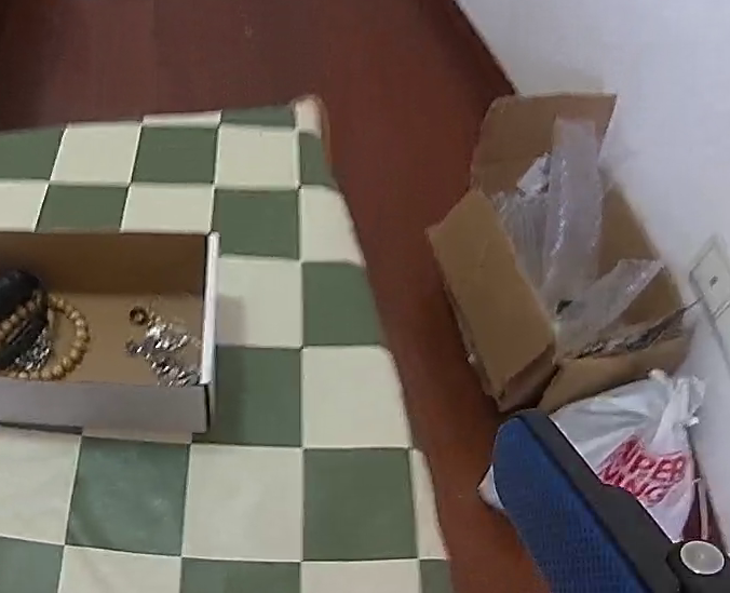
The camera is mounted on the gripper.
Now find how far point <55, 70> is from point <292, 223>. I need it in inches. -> About 41.8 inches
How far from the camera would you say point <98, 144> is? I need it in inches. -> About 23.1 inches
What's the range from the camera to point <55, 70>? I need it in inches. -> About 51.5 inches
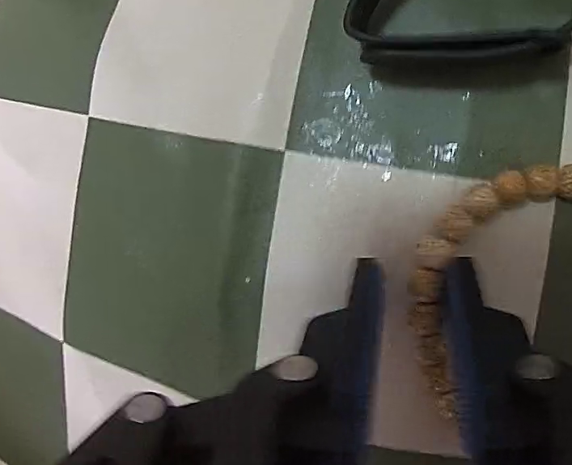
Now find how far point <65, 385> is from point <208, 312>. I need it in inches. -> About 3.0 inches
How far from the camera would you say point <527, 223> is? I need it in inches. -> About 4.8 inches
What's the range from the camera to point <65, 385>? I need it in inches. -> About 6.8 inches
